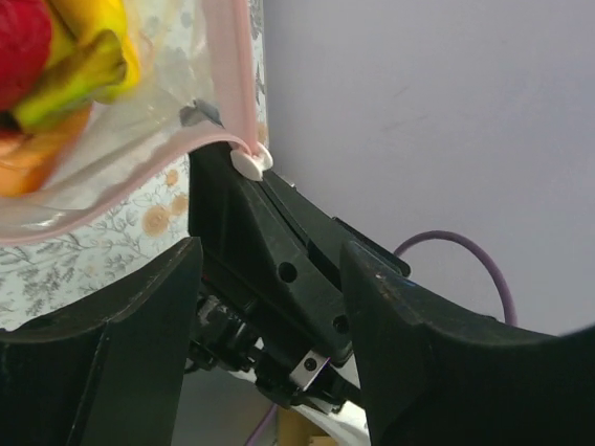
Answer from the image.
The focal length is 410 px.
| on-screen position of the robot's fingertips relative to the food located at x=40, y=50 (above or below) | below |
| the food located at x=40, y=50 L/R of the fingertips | left |
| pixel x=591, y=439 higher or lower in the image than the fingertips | lower |
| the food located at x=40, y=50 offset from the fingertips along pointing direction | 3.7 centimeters |
